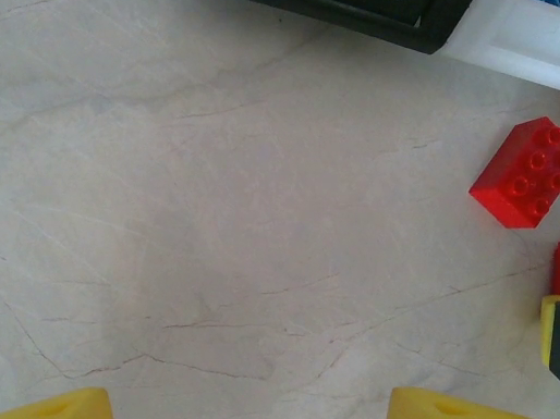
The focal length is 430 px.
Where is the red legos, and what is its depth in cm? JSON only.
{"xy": [528, 173], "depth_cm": 21.2}
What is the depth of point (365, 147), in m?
0.216
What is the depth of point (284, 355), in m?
0.212
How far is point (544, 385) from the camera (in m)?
0.242
